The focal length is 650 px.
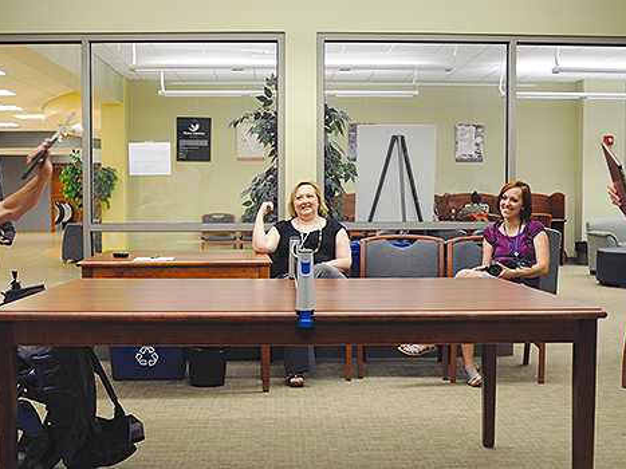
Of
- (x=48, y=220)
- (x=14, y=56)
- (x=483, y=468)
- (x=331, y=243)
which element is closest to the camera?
(x=483, y=468)

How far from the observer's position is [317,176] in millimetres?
5012

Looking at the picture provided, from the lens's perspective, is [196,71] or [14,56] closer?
[196,71]

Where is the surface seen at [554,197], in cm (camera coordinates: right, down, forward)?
(426, -65, 1145)

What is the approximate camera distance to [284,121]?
16.3ft

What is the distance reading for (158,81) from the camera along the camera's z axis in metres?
5.03

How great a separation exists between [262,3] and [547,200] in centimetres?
807

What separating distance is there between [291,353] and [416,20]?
2675mm

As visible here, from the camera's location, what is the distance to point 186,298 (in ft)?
7.69

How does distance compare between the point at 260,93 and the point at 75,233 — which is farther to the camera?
the point at 75,233

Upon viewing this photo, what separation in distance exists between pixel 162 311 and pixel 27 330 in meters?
0.42

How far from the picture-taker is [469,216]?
17.1ft

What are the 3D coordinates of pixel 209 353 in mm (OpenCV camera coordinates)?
(-631, 725, 3964)

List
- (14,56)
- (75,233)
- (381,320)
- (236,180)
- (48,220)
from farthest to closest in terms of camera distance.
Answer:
(48,220), (75,233), (14,56), (236,180), (381,320)

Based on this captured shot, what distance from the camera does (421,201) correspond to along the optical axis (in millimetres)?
5185

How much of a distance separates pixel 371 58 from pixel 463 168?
3.69ft

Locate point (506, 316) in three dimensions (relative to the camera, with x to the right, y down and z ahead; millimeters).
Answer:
(609, 260, 2050)

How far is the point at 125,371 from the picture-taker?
4083 millimetres

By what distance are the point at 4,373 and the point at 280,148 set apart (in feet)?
10.7

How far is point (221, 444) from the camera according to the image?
2.93 metres

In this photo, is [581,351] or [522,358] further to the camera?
[522,358]

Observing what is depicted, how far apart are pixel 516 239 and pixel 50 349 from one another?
2.83 metres

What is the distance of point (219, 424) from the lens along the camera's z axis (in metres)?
3.23
